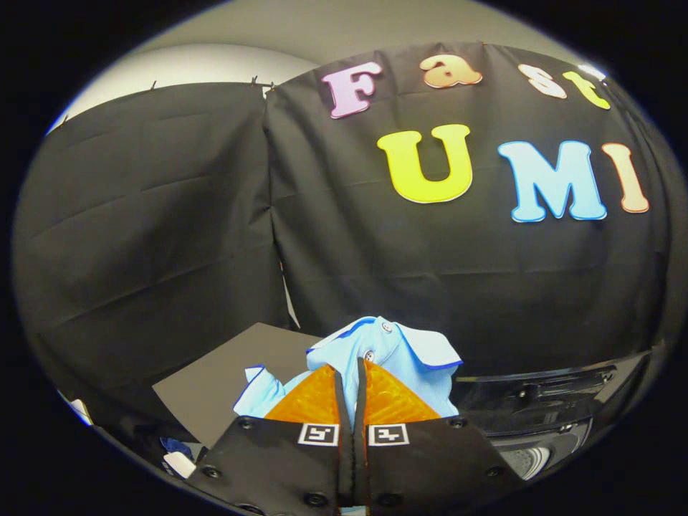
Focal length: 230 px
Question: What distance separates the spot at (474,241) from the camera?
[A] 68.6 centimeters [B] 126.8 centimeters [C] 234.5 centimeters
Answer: A

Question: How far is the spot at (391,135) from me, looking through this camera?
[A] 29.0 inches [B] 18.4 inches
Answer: A

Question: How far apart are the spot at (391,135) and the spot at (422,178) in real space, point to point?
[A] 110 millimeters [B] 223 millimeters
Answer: B

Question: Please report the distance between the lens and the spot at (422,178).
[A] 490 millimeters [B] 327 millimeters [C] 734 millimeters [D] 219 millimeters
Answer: C

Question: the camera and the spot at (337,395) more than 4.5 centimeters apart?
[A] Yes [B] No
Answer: A

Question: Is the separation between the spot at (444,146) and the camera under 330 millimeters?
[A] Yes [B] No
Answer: B

